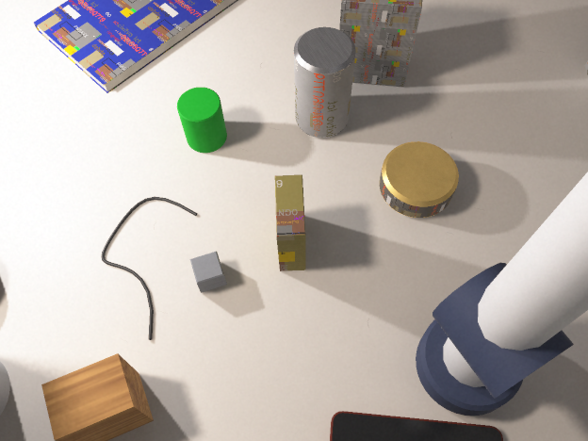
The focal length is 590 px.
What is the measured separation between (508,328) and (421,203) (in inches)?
9.29

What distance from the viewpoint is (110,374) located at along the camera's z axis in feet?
1.704

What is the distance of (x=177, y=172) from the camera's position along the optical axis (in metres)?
0.704

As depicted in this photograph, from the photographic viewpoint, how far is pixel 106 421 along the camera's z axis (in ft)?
1.679

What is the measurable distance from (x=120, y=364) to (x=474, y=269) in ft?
1.231

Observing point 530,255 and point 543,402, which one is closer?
point 530,255

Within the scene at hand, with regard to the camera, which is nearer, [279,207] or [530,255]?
[530,255]

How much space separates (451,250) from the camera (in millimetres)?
652

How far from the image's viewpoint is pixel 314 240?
66.0 centimetres

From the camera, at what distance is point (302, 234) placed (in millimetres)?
566

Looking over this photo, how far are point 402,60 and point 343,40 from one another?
0.114 m

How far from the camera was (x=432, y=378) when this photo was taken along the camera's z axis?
554 millimetres

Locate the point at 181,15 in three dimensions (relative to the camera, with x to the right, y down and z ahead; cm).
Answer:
(-15.2, -27.6, 79.9)

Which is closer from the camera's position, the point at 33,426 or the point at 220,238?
the point at 33,426

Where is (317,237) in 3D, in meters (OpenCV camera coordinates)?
(0.026, 0.019, 0.661)

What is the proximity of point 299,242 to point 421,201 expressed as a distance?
152mm

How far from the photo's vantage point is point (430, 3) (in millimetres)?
825
